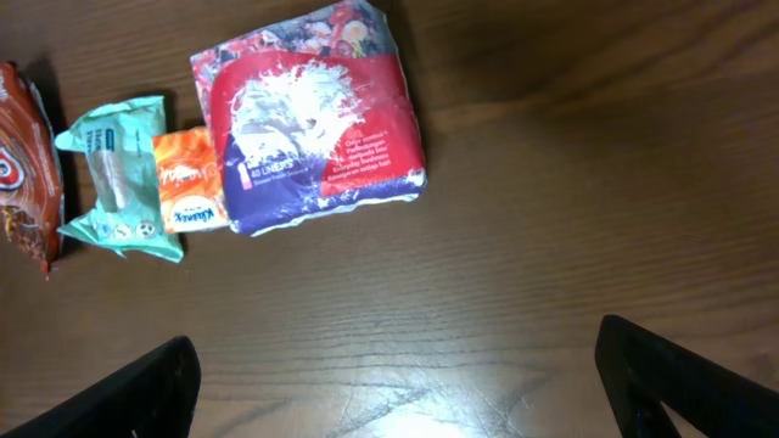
<question>Splitting the photo down the middle, which half would be safe to throw away if the orange packet seen at (192,211) is needed, left or right?</question>
<answer>Right</answer>
<question>To blur out the teal packet seen at (112,133) for privacy, which half of the image should I blur, left or right?</question>
<answer>Left</answer>
